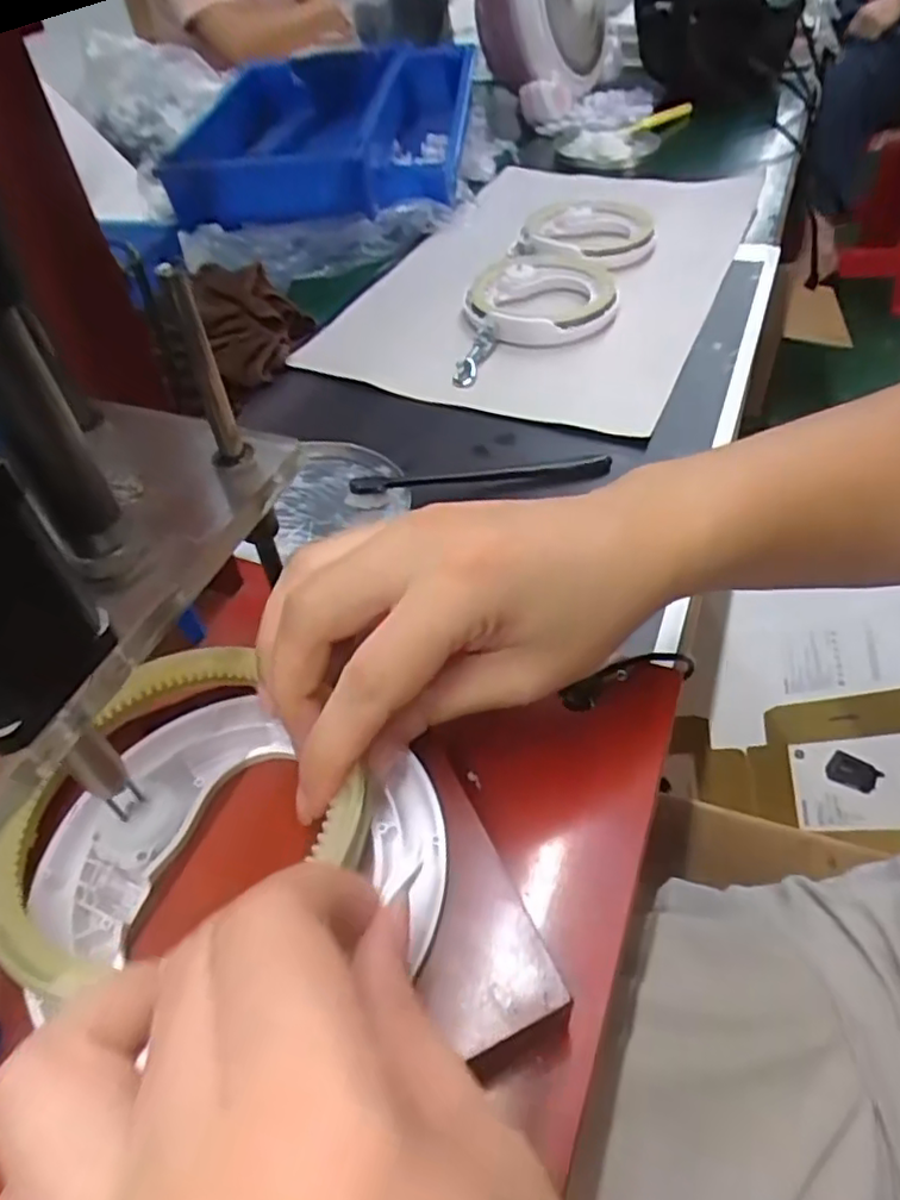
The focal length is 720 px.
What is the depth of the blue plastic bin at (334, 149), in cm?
77.5
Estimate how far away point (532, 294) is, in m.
0.626
